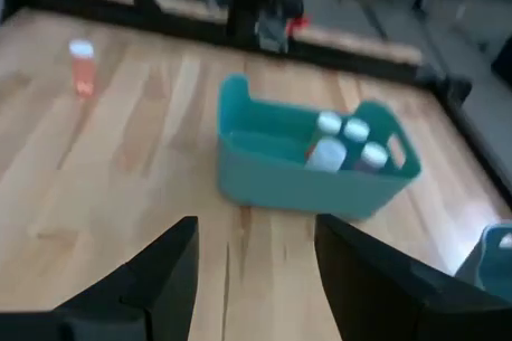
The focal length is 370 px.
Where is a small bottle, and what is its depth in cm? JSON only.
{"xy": [79, 46], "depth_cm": 42.9}
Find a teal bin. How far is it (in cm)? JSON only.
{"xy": [266, 129], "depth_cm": 45.0}
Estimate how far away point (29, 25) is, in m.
0.561
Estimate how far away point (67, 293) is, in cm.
27.4
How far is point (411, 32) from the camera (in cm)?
329.4
